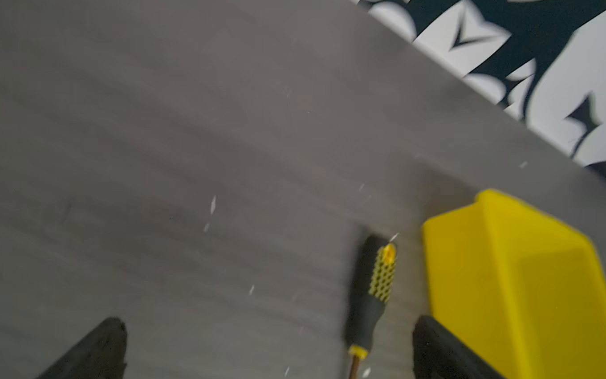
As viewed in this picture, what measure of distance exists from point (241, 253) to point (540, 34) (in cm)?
59.1

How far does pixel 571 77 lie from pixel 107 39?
0.729 m

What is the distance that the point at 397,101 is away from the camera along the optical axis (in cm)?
44.3

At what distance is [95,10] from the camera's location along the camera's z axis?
23.6 cm

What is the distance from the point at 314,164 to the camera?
312 millimetres

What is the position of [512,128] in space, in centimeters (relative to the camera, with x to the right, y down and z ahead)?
(39.4, -11.3, 63.3)

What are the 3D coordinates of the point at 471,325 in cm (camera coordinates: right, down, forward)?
(13.8, 10.5, 28.2)

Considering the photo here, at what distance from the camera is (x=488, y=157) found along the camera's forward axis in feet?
1.737

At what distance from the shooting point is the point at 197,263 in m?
0.216

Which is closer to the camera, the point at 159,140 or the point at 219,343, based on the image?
the point at 219,343

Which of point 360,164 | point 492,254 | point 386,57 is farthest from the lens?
point 386,57

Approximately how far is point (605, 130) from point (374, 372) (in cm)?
71.6

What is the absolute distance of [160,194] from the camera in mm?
216

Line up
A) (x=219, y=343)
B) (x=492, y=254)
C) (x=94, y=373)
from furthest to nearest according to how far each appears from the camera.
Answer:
(x=492, y=254) → (x=219, y=343) → (x=94, y=373)

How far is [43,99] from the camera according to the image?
0.628 feet

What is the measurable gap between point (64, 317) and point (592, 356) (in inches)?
18.47

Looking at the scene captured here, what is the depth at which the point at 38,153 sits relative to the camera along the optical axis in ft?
0.588

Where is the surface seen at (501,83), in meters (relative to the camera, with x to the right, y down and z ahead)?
(0.362, -0.186, 0.606)

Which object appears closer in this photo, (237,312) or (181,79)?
(237,312)

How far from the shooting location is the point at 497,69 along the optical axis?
582 millimetres

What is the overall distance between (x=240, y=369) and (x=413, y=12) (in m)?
0.541

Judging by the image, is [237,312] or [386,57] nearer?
[237,312]

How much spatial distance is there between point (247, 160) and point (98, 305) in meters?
0.154
